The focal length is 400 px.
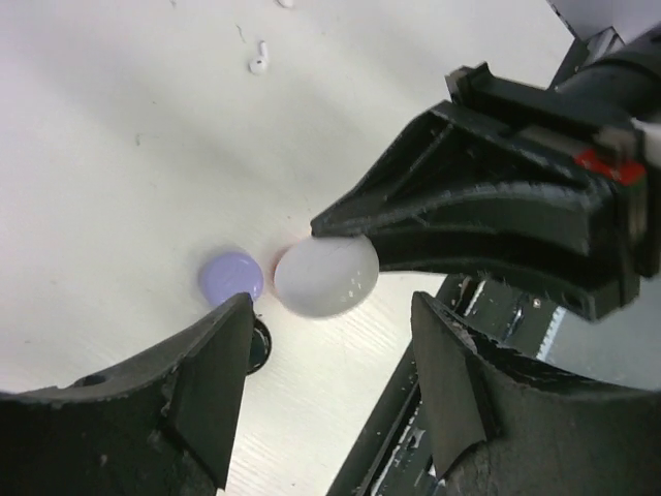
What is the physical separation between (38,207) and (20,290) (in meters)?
0.060

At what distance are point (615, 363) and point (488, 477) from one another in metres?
0.578

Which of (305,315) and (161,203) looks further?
(161,203)

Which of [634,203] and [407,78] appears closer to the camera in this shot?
[634,203]

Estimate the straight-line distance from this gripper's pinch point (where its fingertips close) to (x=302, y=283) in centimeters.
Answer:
3.0

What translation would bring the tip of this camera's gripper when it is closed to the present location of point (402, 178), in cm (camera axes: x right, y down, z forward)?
(3.1, -4.9, 2.6)

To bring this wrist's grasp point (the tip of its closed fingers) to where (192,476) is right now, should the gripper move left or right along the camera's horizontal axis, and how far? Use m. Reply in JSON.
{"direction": "left", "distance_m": 0.028}

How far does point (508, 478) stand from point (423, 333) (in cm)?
5.7

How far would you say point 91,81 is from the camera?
0.308 metres

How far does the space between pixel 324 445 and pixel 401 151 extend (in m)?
0.280

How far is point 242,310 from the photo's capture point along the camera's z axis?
0.428 ft

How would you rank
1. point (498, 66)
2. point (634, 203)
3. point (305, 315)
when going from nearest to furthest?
1. point (634, 203)
2. point (305, 315)
3. point (498, 66)

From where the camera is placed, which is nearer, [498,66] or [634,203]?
[634,203]

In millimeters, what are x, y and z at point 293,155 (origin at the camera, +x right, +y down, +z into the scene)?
(-39, -84, 371)

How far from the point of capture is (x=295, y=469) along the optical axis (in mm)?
344

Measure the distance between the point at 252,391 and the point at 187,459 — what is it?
0.268 metres

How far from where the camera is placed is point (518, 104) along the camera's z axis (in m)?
0.150

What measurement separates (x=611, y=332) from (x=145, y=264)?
1.870 feet

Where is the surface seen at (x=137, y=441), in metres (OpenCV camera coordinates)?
(-0.030, 0.030, 0.061)

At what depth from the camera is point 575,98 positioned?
137 millimetres

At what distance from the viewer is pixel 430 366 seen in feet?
0.385

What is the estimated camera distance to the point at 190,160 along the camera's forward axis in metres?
0.333

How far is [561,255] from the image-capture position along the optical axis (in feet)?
0.496

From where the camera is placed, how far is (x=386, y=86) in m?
0.421

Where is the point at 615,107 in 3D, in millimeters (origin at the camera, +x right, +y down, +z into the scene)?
(89, -44, 127)

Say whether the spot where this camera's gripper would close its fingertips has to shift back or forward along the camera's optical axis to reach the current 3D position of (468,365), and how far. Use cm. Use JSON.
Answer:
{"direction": "back", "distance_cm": 6.5}

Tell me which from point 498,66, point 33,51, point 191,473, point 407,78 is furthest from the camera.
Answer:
point 498,66
